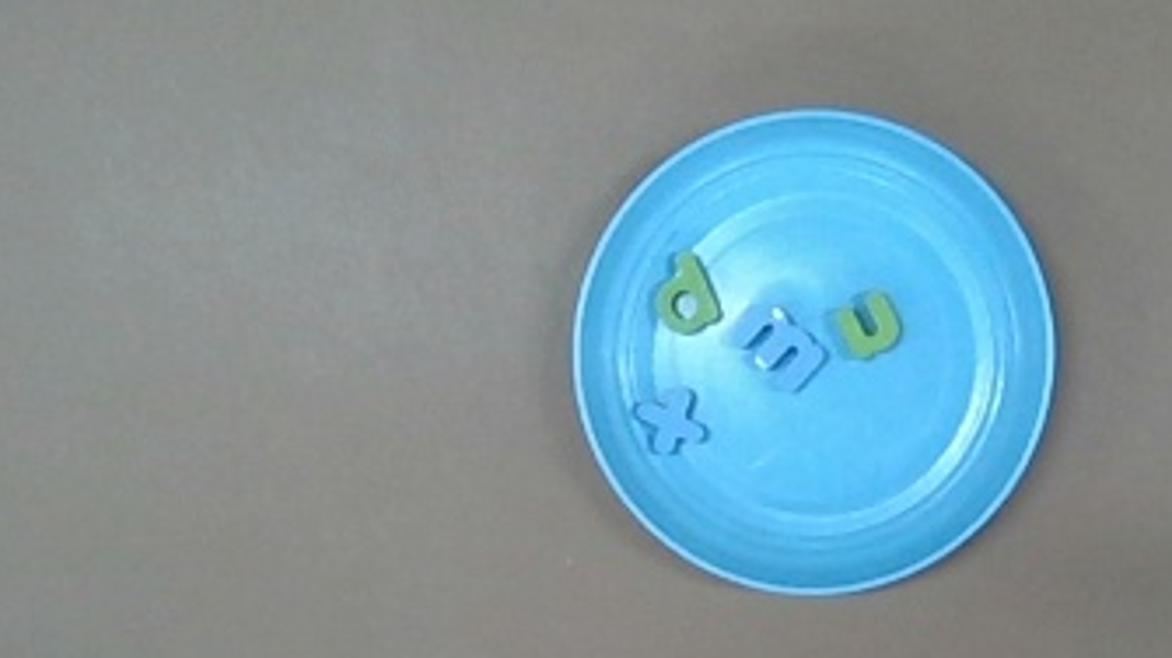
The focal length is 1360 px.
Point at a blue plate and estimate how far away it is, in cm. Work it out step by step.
Position in the image: (813, 309)
Edges: (815, 113), (815, 593)
Apparent span = 593 - 113 = 480 px
Actual span ≈ 19.9 cm
Distance from the camera = focal length * actual span / apparent span = 1360 * 19.9 / 480 = 56.4 cm
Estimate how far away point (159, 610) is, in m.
0.610
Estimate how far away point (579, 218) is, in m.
0.584
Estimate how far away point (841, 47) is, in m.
0.573
